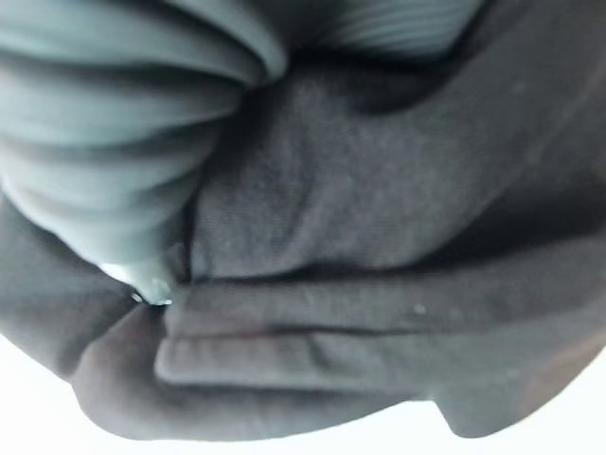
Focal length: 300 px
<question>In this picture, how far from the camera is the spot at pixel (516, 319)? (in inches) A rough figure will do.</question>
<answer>About 3 in.</answer>
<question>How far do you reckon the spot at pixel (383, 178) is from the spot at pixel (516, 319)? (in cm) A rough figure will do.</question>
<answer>The distance is about 5 cm.</answer>
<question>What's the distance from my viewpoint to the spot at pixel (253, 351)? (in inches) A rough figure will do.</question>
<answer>Close to 3 in.</answer>
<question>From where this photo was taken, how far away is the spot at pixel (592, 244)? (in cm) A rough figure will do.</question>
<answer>Approximately 7 cm.</answer>
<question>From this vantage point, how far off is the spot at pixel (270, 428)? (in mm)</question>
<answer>Depth: 85 mm.</answer>
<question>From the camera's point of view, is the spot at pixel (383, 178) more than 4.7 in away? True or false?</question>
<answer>False</answer>
